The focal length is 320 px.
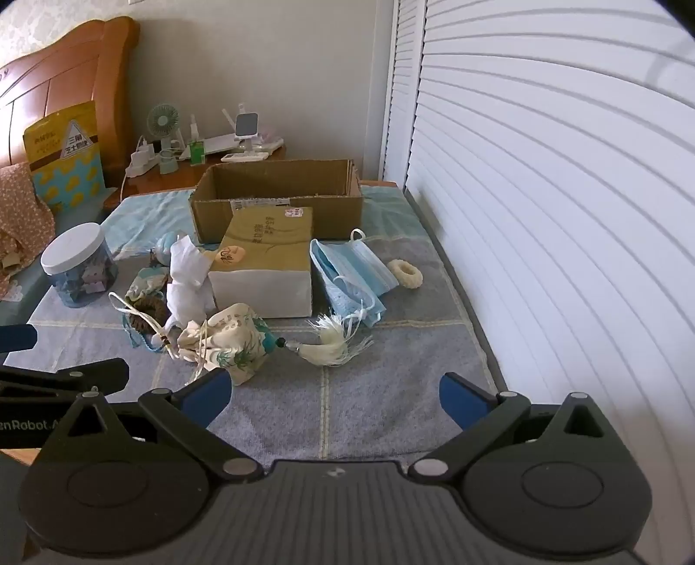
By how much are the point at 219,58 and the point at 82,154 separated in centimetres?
52.9

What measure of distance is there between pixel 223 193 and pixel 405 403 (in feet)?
1.414

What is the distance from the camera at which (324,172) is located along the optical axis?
48.8 centimetres

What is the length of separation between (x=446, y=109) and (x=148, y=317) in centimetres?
45.7

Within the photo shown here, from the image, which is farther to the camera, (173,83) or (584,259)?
(173,83)

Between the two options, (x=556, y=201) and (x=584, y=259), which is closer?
(x=584, y=259)

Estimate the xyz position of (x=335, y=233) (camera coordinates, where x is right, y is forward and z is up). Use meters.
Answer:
(0.000, 0.418, 0.085)

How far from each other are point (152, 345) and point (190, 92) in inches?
38.69

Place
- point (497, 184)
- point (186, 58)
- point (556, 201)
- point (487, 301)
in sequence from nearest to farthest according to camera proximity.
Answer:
point (556, 201) → point (497, 184) → point (487, 301) → point (186, 58)

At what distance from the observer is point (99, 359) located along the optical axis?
26.4cm

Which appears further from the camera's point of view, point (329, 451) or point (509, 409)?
point (329, 451)

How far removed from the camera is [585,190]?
0.162m

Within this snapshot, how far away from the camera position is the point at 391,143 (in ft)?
2.900

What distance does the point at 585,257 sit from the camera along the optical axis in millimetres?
169

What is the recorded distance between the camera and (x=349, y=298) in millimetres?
282

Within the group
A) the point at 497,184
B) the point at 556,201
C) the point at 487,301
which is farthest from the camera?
the point at 487,301

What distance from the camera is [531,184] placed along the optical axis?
226mm

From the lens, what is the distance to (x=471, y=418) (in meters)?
0.101

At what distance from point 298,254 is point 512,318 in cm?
20.8

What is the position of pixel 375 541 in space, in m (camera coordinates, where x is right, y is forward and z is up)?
(0.006, 0.038, -0.036)

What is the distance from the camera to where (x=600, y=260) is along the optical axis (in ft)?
0.509

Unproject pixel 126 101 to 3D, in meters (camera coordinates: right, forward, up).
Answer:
(-0.676, 0.737, 0.635)

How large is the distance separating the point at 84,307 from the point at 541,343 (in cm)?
49.3
